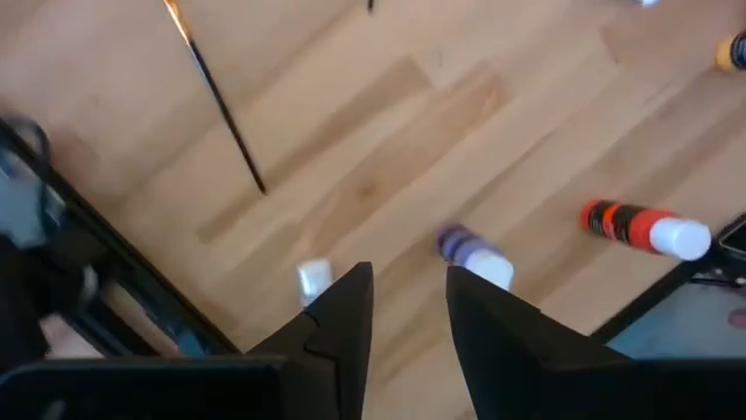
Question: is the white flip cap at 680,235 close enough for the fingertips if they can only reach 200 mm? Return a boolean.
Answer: false

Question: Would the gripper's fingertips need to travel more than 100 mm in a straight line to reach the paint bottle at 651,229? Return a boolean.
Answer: true

